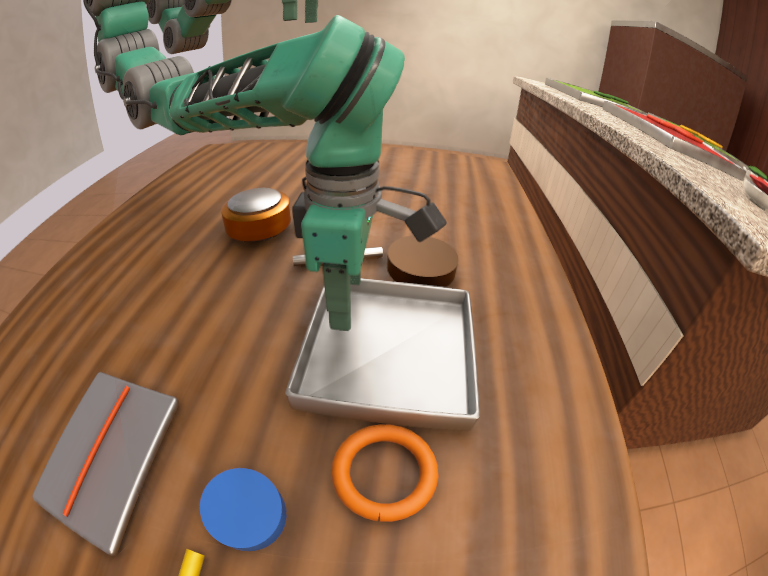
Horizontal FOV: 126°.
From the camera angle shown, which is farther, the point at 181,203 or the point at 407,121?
the point at 407,121

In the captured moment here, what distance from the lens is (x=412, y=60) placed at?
287.9 centimetres

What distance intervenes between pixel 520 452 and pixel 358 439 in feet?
0.508

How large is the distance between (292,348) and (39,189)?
5.045 metres

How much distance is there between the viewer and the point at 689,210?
616mm

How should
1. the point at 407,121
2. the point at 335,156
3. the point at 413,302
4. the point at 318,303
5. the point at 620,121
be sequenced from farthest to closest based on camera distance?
the point at 407,121
the point at 620,121
the point at 413,302
the point at 318,303
the point at 335,156

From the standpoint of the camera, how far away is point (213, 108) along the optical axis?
280 millimetres

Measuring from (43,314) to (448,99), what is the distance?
3.538m

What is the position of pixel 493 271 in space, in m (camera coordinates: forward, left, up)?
(0.507, -0.164, 0.025)

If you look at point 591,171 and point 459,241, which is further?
point 591,171

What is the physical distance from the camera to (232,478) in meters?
0.241

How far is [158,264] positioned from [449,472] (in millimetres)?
509

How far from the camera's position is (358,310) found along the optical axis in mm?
422

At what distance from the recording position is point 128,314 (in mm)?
395

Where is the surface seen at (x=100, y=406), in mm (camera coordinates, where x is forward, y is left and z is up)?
(274, 305, -127)

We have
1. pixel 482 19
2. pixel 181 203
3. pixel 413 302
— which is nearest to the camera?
pixel 413 302

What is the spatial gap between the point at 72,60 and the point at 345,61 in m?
5.597

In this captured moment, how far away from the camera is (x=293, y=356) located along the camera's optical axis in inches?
14.56

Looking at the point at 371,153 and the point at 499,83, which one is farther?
the point at 499,83

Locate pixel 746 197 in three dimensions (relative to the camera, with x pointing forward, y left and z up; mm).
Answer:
(626, -1105, 276)

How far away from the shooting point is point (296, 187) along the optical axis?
69.8 cm

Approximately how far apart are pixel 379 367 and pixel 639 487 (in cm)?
128.0

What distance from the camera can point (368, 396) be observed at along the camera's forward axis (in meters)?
0.331
